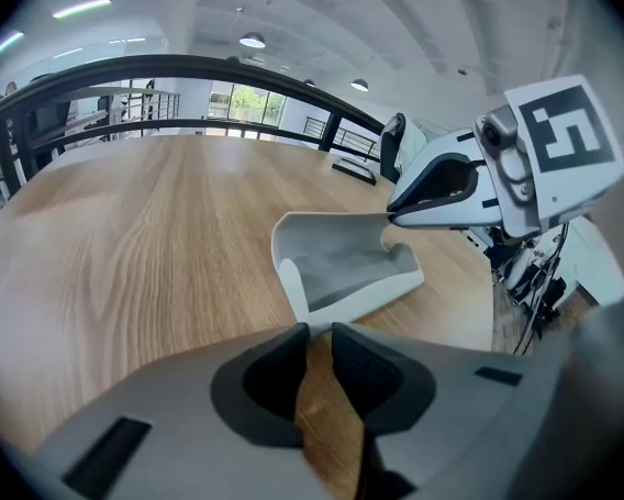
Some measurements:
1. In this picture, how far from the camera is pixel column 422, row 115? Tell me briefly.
Roughly 3.145m from the viewpoint.
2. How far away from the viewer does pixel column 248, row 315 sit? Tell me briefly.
I'd say 0.109m.
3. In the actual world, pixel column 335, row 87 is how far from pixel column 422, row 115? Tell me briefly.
Roughly 3.339m.
